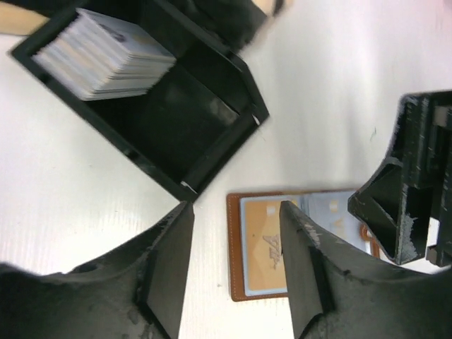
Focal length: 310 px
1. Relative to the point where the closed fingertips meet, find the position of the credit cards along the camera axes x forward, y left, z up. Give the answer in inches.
3.6, 4.2, 4.4
